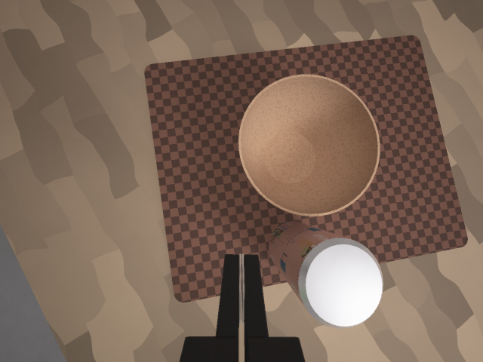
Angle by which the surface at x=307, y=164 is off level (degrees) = 0
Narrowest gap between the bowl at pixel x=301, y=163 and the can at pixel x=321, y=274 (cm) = 1.3
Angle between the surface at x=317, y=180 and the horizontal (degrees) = 50
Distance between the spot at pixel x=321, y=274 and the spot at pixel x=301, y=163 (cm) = 15.8
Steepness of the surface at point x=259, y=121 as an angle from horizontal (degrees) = 60
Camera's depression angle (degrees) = 84
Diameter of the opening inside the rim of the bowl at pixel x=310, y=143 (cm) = 14.1
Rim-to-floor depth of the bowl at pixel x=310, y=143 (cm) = 7.0
